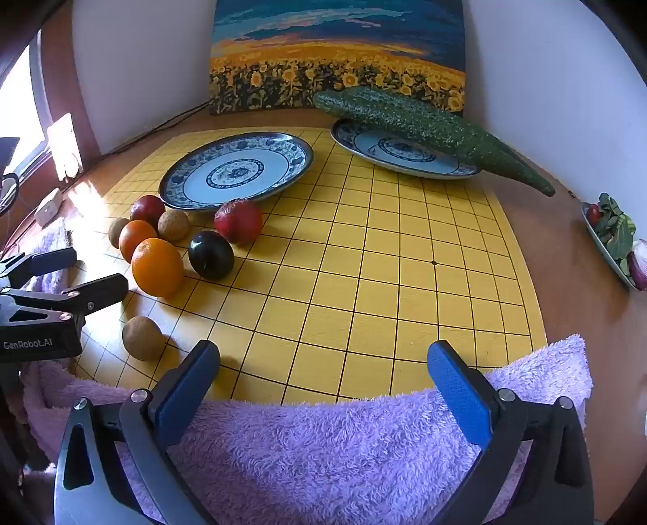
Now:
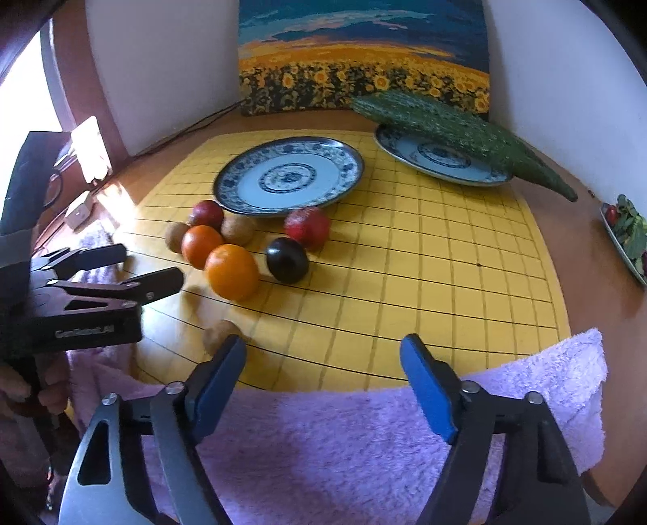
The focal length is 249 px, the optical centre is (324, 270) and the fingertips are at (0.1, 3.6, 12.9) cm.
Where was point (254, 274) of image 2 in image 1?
[178, 269]
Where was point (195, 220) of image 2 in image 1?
[134, 215]
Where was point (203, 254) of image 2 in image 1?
[133, 249]
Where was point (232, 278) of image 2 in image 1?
[153, 273]
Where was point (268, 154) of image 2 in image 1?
[222, 151]
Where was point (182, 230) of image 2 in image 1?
[121, 225]
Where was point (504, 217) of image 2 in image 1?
[469, 212]
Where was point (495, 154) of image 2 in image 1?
[461, 145]
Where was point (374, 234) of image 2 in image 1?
[314, 229]
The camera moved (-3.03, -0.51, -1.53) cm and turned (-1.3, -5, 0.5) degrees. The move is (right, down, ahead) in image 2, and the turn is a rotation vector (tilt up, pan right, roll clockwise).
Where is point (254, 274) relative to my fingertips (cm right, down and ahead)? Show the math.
Same point in image 1: (178, 269)
Lens distortion: too large to triangulate
Estimated depth ~ 14.2 cm
Right of the camera = (x - centre x) * depth / focal length = (254 - 324) * 14.2 / 249 = -4.0 cm
Down from the camera = (y - centre y) * depth / focal length = (274 - 270) * 14.2 / 249 = 0.2 cm
From the fingertips = (right, down, depth) - fingertips = (-4.0, 0.2, 14.2) - (0.1, 3.6, 12.9) = (-4.1, -3.4, 1.3) cm
Is that point where the fingertips would close? no
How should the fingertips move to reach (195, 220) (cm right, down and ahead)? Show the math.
Same point in image 1: (134, 215)
Lens distortion: too large to triangulate
Estimated depth ~ 16.9 cm
Right of the camera ~ -9.8 cm
Down from the camera ~ -3.8 cm
From the fingertips = (right, down, depth) - fingertips = (-9.8, -3.8, 16.9) - (0.1, 3.6, 12.9) = (-9.9, -7.4, 4.0) cm
Is that point where the fingertips would close? no
